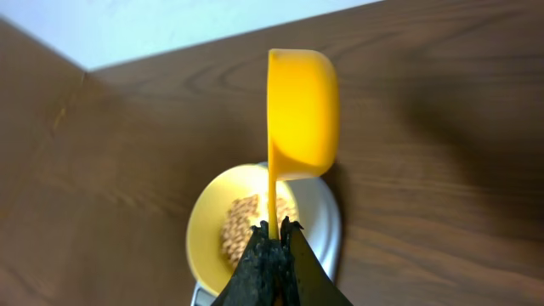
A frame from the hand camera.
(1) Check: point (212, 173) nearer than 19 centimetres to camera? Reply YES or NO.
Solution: NO.
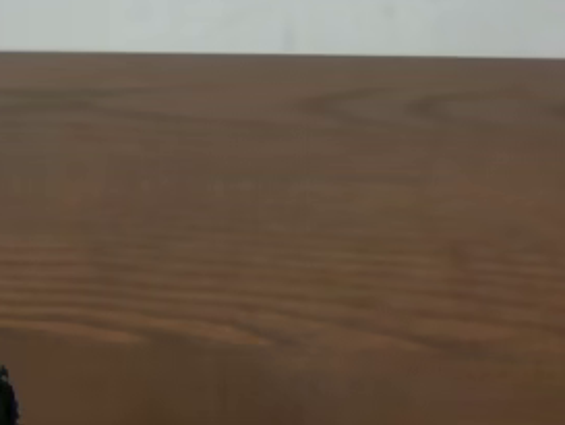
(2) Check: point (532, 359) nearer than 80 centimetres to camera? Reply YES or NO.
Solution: YES.
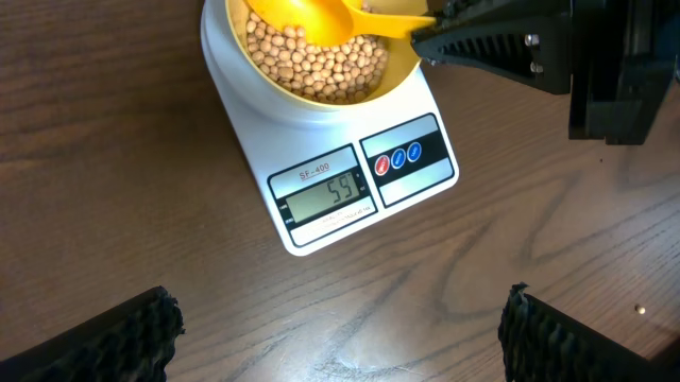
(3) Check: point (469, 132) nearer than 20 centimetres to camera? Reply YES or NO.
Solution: NO.
